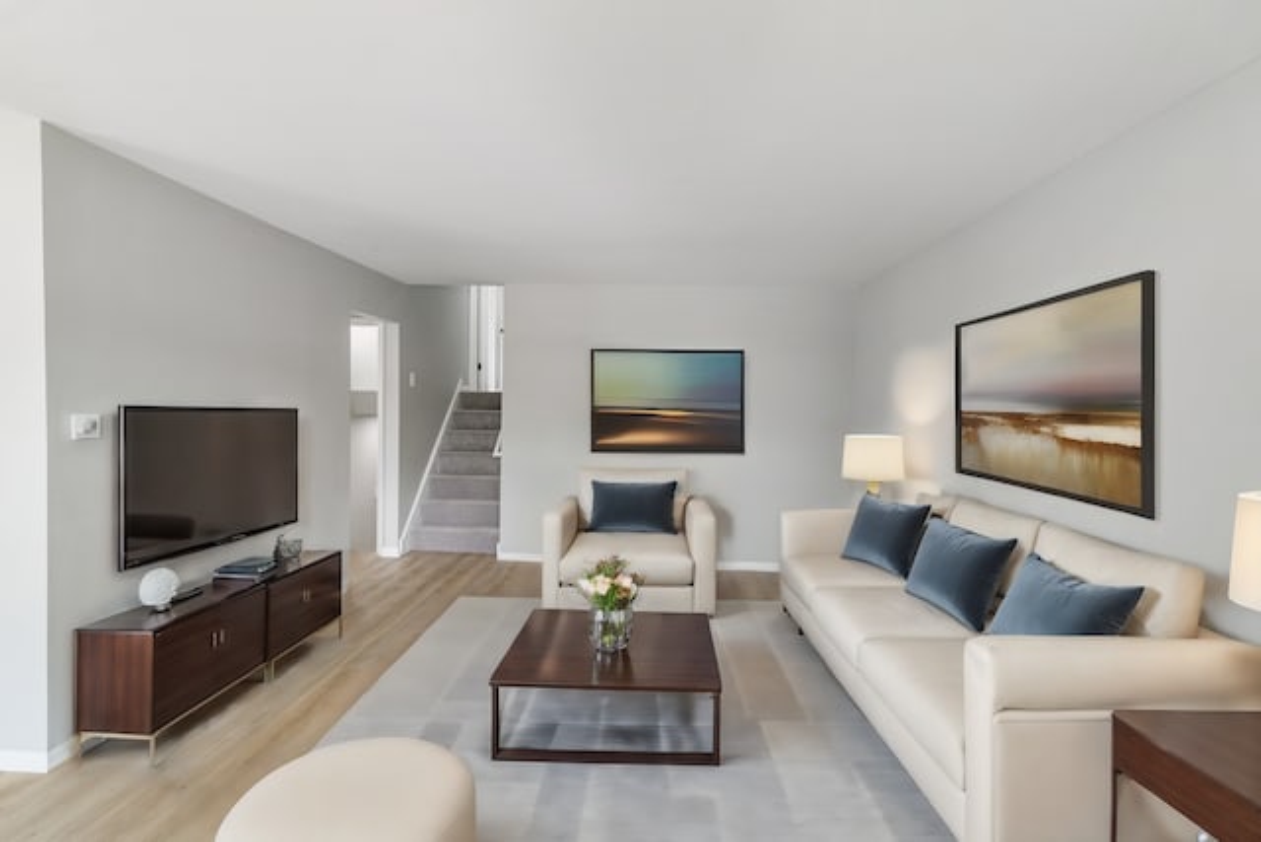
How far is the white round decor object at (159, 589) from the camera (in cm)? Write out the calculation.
Edge pixels: (159, 567), (159, 611)
Actual size: about 18.3 cm
Apparent size = 611 - 567 = 44 px
Focal length: about 660 px
Depth = focal length * actual size / apparent size = 660 * 18.3 / 44 = 274.5 cm
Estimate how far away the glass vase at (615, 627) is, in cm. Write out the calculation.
Edge pixels: (612, 609), (612, 653)
Actual size: about 18.7 cm
Apparent size = 653 - 609 = 44 px
Depth = focal length * actual size / apparent size = 660 * 18.7 / 44 = 280.5 cm
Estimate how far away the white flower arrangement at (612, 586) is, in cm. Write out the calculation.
Edge pixels: (576, 582), (640, 582)
Actual size: about 27.0 cm
Apparent size = 640 - 576 = 64 px
Depth = focal length * actual size / apparent size = 660 * 27.0 / 64 = 278.4 cm
